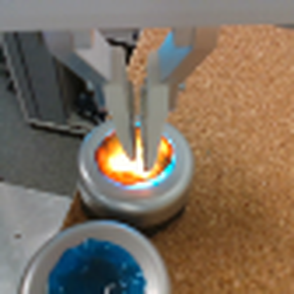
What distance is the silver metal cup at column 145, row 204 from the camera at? 193 millimetres
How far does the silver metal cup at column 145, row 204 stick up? 40 millimetres
